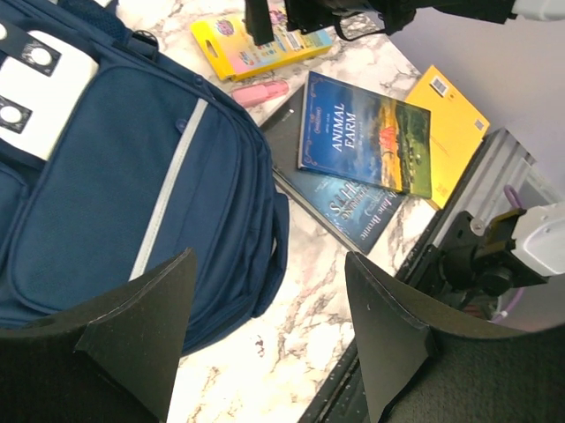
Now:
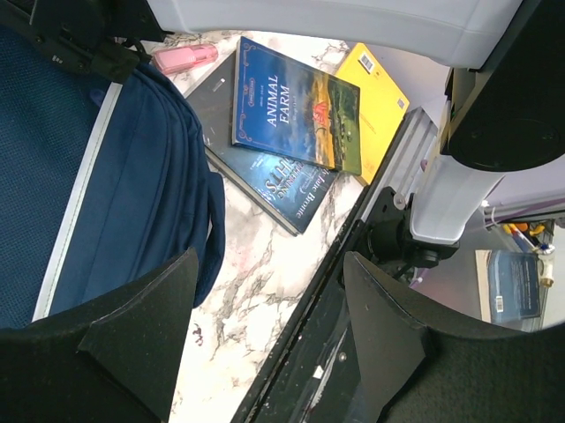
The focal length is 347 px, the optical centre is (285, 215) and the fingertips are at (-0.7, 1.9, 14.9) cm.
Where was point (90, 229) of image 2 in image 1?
[168, 237]
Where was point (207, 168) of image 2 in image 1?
[274, 189]
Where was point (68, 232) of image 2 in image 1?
[151, 239]
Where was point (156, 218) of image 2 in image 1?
[224, 230]
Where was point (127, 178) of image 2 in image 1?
[201, 194]
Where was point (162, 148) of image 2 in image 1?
[232, 168]
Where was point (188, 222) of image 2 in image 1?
[254, 237]
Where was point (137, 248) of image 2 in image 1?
[205, 257]
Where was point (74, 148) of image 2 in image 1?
[160, 168]
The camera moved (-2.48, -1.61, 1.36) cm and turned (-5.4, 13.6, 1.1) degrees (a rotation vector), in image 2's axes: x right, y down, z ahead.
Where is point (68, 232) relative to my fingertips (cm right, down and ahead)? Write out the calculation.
Same point in image 1: (151, 239)
Lens distortion: small, but the shift is too small to rely on once the turn is undone
Estimated depth ≈ 25.8 cm
Right of the camera ≈ -16.3 cm
Down from the camera ≈ 1.2 cm
From the fingertips = (right, down, depth) − fingertips = (-16.3, 1.2, 25.8) − (-0.7, 1.9, 14.9) = (-15.6, -0.7, 10.9) cm
Is that point where the fingertips would close? no
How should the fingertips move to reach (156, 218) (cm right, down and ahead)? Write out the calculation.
Same point in image 1: (224, 230)
Lens distortion: small
With the camera's turn undone = (224, 230) rotated by (5.4, -13.6, -1.1) degrees = (134, 199)
Shift in x = 134 − 156 = -22 px
Pixels from centre = 134 − 285 = -151 px
Depth = (focal length × move right − pixels from centre × move ahead) / shift = (347 × (-2.48) − (-151) × 1.36) / (-22) = (-860.56 − (-205.36)) / (-22) = -655.2 / (-22) = 29.8 cm
Right of the camera = (x − centre x) × depth / focal length = (156 − 285) × 29.8 / 347 = -11.1 cm
Down from the camera = (y − centre y) × depth / focal length = (218 − 215) × 29.8 / 347 = 0.3 cm
From the fingertips = (right, down, depth) − fingertips = (-11.1, 0.3, 29.8) − (-0.7, 1.9, 14.9) = (-10.4, -1.6, 14.9) cm
Is that point where the fingertips would close? no
